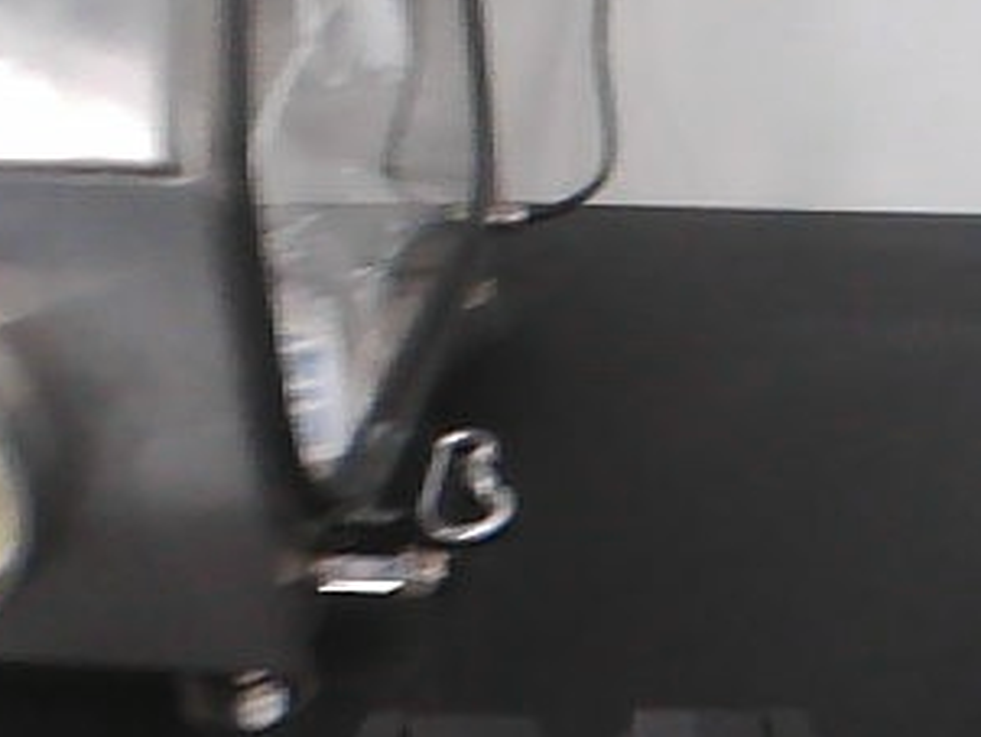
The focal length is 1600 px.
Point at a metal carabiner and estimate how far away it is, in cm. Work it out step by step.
Pixel: (479, 456)
Edge pixels: (423, 487), (508, 487)
Size in pixels = 508 - 423 = 85 px
Actual size: about 4.1 cm
Distance = focal length * actual size / size in pixels = 1600 * 4.1 / 85 = 77.2 cm
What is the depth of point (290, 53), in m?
0.733
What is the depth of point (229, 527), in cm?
57.4
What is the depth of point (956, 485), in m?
0.754
